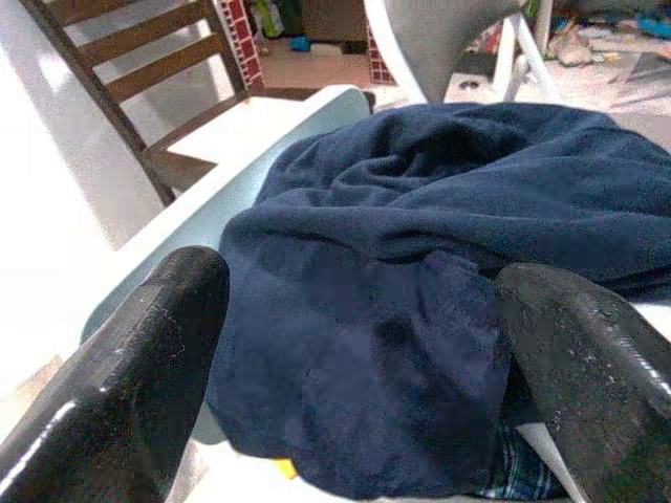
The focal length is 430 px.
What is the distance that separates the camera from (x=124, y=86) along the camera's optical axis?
910mm

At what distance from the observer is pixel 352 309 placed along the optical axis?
0.190 m

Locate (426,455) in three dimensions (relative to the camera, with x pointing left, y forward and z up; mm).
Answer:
(-35, 169, -82)

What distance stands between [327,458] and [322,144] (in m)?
0.186

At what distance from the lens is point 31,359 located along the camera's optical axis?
1.006m

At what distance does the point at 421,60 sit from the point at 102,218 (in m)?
0.881

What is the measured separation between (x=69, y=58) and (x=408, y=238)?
3.099 ft

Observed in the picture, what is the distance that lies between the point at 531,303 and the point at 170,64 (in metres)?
1.085

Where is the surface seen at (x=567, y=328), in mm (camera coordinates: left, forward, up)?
(-40, 74, -14)

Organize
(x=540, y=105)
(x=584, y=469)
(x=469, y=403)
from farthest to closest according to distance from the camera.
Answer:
1. (x=540, y=105)
2. (x=469, y=403)
3. (x=584, y=469)

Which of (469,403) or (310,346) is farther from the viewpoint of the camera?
(310,346)

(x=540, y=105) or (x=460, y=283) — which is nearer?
(x=460, y=283)

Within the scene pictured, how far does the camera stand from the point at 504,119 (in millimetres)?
278

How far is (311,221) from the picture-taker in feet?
0.653

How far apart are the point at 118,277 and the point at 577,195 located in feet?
0.914

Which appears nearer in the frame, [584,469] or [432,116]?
[584,469]

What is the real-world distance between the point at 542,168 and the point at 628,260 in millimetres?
59

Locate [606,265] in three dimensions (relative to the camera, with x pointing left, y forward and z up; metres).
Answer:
(-0.110, 0.173, -0.007)

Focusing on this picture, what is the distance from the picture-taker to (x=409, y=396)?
0.558 ft

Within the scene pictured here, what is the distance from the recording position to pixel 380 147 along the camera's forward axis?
0.807 feet

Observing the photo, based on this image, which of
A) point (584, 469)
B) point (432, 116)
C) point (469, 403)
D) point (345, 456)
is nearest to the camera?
point (584, 469)

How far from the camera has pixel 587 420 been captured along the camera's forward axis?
7.0 centimetres

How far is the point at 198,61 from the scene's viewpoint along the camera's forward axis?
103.4 cm
